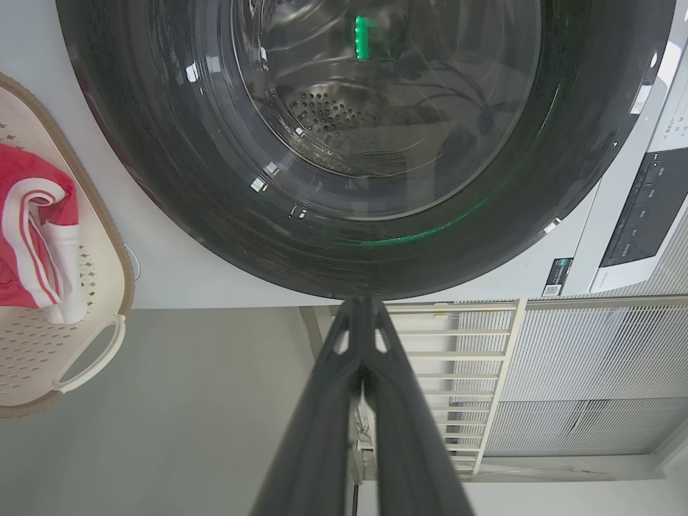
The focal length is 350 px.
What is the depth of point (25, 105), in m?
0.33
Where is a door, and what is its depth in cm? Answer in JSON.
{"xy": [189, 215], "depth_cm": 36.4}
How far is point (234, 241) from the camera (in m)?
0.38
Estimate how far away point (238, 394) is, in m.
1.00
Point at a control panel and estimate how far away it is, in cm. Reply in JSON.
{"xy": [656, 203], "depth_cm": 39.2}
